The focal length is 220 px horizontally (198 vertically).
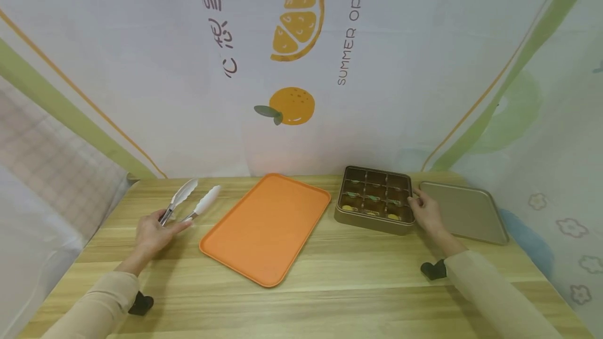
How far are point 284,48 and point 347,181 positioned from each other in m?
0.381

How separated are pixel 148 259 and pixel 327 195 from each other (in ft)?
1.379

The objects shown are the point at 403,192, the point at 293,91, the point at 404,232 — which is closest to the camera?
the point at 293,91

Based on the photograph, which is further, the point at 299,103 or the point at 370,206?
the point at 370,206

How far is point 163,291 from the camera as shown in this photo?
43.2 cm

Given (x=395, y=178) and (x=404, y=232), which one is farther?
(x=395, y=178)

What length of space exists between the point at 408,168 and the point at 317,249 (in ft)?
1.325

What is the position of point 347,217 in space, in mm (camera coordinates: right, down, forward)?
(104, 134, 558)

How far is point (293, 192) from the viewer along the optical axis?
0.621m

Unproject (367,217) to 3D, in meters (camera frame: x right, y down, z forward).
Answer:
(0.144, 0.123, 0.518)

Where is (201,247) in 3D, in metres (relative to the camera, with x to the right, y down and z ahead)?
(-0.232, 0.193, 0.496)

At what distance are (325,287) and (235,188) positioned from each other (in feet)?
1.184

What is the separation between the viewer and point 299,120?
497 mm

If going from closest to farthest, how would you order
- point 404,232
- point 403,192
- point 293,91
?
point 293,91 → point 404,232 → point 403,192

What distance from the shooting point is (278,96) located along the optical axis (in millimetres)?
442

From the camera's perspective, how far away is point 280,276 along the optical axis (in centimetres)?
45.5

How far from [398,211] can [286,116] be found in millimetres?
384

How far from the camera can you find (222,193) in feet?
2.018

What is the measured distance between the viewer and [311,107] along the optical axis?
47.4 cm

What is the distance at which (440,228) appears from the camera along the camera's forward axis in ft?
1.476

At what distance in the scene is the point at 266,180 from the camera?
660 millimetres

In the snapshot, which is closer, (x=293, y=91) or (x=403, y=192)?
(x=293, y=91)

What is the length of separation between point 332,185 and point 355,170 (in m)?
0.085
